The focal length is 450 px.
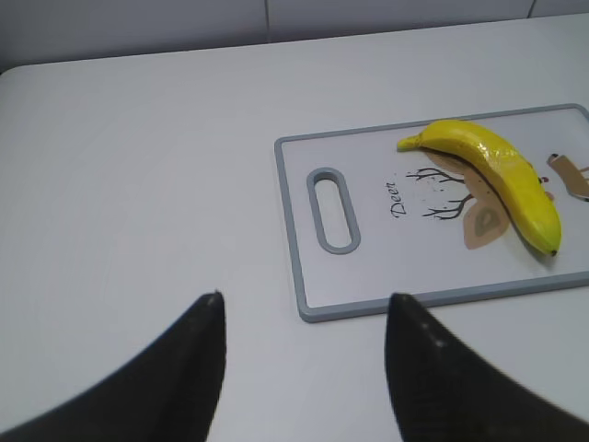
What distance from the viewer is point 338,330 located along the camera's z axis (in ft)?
1.20

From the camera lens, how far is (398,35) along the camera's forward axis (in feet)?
2.16

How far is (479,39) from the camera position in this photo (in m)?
0.64

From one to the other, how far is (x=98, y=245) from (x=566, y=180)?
462 millimetres

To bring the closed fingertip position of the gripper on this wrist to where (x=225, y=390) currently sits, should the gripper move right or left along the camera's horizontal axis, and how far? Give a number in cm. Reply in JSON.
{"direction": "left", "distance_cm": 5.5}

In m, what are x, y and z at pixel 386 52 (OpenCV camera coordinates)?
(0.124, -0.214, 0.630)

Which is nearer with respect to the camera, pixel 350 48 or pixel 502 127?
pixel 502 127

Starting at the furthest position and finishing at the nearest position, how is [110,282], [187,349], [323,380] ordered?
[110,282], [323,380], [187,349]

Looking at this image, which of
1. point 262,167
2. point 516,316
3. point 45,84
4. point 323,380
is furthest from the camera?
point 45,84

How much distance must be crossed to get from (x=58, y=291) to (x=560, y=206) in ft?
1.53

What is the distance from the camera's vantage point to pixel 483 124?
1.681 ft

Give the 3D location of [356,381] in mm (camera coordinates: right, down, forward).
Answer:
(45, 130, 338)

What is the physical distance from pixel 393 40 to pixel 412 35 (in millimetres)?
30

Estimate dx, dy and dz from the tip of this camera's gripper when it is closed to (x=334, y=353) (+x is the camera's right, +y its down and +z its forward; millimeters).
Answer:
(27, 81, 234)

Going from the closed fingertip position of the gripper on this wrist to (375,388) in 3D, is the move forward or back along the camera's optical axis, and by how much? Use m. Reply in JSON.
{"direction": "forward", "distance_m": 0.215}

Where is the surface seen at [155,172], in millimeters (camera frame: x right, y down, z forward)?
(-156, -38, 499)

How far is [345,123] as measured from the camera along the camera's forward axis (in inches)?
21.04

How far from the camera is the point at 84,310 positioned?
1.280 ft

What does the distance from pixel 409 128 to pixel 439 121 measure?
4.3 cm

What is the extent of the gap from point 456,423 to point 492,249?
1.190 ft

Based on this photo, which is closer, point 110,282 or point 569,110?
point 110,282

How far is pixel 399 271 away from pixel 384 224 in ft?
0.17

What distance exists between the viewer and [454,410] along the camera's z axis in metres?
0.07

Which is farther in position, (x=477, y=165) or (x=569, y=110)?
(x=569, y=110)

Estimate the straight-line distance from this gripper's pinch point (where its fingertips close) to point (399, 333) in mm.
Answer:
27

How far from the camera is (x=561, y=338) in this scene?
0.35m

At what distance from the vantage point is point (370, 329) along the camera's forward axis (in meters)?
0.37
